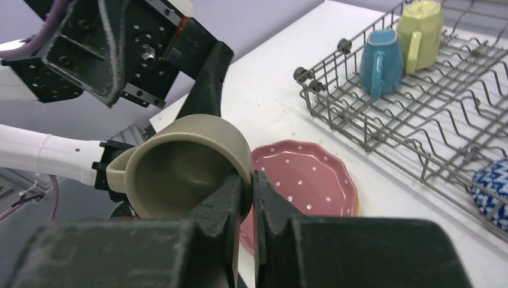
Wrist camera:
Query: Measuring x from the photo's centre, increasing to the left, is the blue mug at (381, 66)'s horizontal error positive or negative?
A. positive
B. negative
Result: B
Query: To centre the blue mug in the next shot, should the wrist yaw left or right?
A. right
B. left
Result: A
